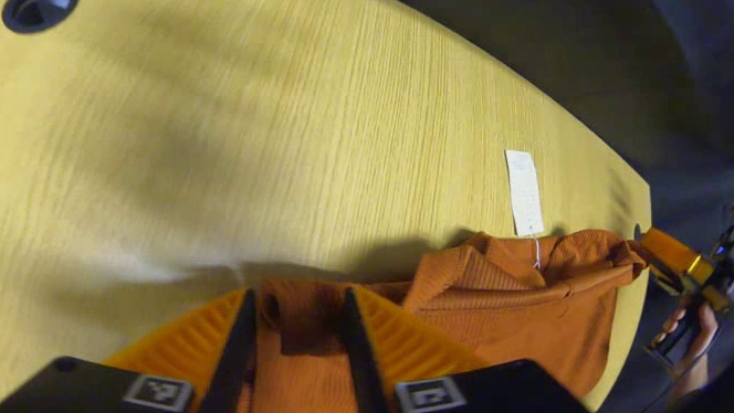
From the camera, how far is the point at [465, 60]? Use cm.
30.7 cm
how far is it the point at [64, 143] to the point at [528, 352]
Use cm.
38.1 cm
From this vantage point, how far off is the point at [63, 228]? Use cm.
13.5 cm
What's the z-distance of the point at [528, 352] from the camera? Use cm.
26.4 cm
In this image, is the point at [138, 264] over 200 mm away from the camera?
no
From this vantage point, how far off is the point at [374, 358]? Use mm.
104 mm
